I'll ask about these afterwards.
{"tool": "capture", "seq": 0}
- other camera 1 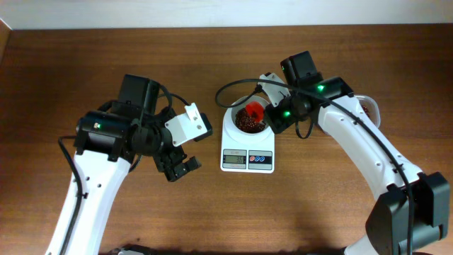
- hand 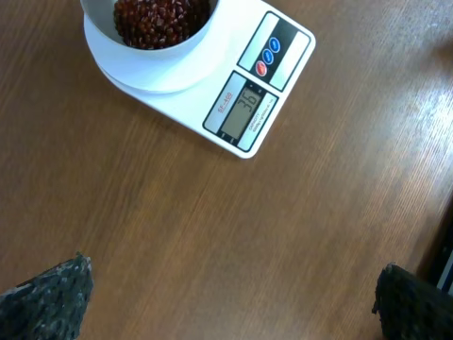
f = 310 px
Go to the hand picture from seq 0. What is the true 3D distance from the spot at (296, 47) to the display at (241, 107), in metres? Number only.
0.087

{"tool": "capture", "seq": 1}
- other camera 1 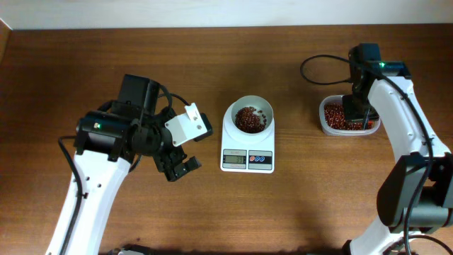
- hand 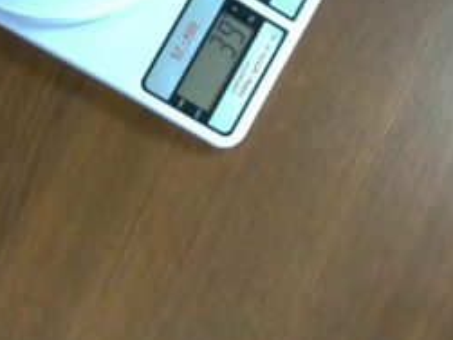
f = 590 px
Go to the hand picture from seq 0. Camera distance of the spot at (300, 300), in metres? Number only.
0.323

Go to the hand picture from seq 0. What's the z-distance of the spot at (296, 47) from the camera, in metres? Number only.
0.321

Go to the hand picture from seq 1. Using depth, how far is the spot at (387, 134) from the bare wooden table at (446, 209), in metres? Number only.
0.054

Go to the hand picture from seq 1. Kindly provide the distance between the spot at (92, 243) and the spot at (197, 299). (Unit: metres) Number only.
0.066

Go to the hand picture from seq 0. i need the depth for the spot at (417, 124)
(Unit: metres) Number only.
0.331

